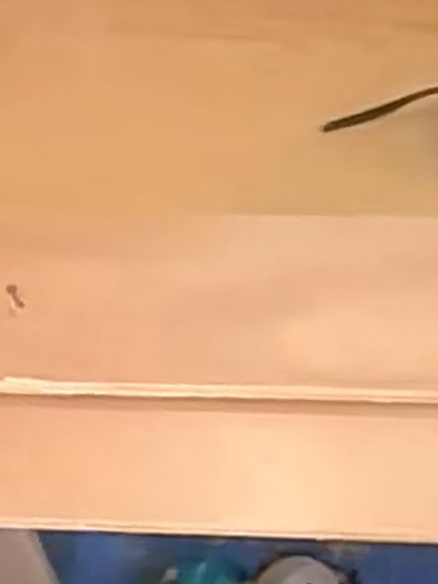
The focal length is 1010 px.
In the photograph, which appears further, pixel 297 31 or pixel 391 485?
pixel 297 31

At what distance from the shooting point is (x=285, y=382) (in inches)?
25.82

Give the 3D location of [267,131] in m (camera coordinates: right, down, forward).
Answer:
(0.040, -0.134, 0.840)

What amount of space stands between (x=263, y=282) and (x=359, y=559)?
625mm

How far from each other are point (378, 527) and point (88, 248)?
286mm

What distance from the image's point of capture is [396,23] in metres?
0.90

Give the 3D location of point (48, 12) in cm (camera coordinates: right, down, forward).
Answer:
(-15.9, -26.2, 94.4)

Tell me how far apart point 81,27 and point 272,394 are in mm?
449

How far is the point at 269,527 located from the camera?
625 millimetres

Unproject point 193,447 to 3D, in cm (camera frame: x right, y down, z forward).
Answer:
(-1.6, 10.0, 65.0)

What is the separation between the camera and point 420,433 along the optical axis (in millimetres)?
641

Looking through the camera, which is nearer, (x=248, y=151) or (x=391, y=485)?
(x=391, y=485)

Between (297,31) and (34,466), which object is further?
(297,31)

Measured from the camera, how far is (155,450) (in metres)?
0.65

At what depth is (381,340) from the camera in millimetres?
665

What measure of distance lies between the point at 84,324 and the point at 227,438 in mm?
123

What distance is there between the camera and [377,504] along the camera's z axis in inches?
24.61

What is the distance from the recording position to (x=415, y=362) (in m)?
0.66

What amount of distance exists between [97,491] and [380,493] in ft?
0.58

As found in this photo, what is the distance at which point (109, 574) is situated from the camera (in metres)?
1.24

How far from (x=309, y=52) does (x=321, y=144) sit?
0.333 ft
